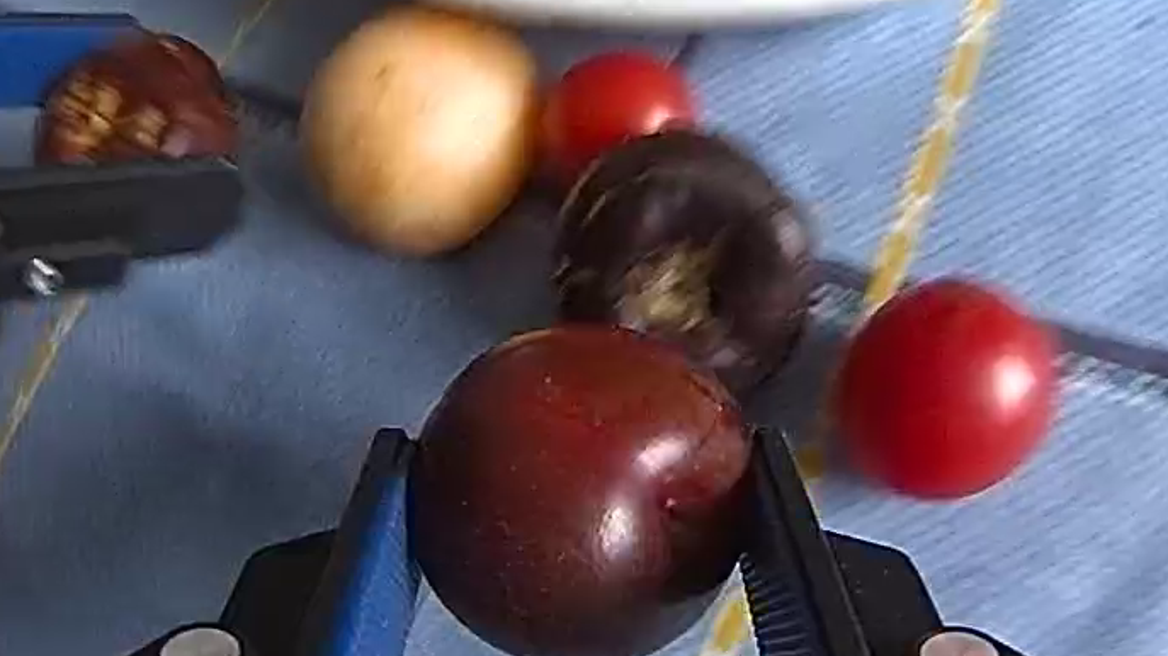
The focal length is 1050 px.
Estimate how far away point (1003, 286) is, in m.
0.162
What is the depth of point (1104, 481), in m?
0.143
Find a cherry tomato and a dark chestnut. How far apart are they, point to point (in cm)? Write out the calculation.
Cherry tomato: pixel (951, 383), depth ≈ 13.4 cm
Dark chestnut: pixel (677, 243), depth ≈ 15.2 cm
Difference in the image plane ≈ 4.0 cm
Depth difference = 15.2 - 13.4 = 1.8 cm
Distance = sqrt(difference in the image plane^2 + depth difference^2) = sqrt(4.0^2 + 1.8^2) = 4.4 cm
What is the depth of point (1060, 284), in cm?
16.0
